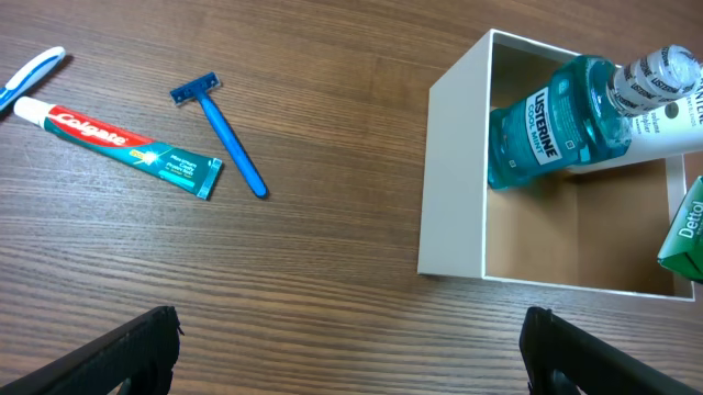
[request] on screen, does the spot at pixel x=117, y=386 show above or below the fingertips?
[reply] below
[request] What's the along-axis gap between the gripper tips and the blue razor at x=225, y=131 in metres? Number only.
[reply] 0.214
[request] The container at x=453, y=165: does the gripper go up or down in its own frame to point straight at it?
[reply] down
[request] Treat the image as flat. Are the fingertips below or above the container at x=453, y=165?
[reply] below
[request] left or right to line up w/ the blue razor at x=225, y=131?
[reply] left
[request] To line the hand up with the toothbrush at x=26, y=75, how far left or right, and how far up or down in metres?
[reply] 0.245 left, then 0.039 up
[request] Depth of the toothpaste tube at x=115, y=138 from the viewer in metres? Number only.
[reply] 0.269
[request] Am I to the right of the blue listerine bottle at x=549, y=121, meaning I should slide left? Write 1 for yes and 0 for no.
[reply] 0
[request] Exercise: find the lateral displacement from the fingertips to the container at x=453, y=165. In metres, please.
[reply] 0.081 right
